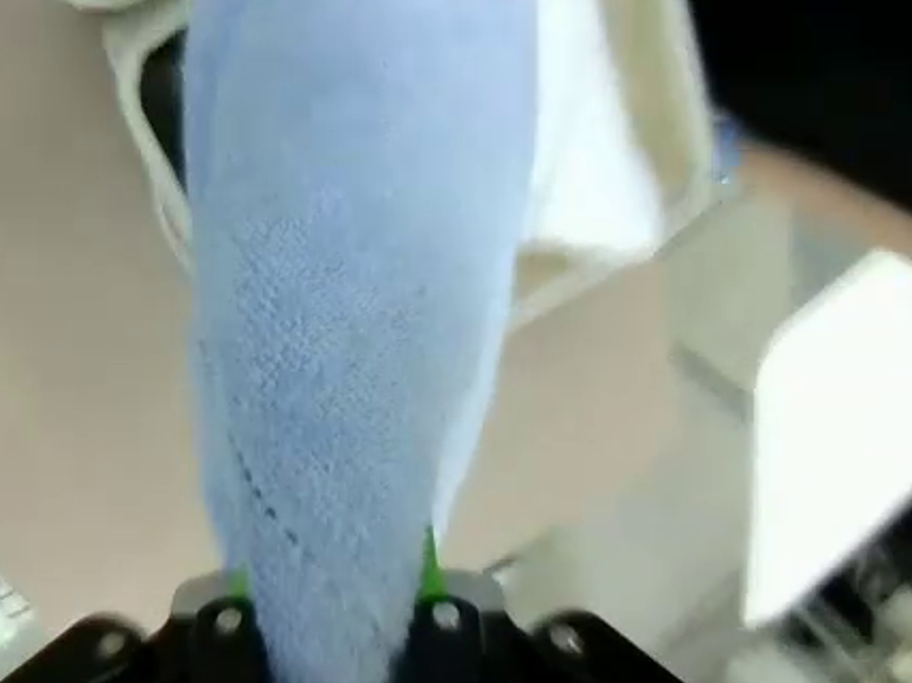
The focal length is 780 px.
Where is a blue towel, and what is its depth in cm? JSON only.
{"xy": [362, 45], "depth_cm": 13.2}
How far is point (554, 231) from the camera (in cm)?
41.5
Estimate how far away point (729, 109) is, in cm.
54.4
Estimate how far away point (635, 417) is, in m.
0.694
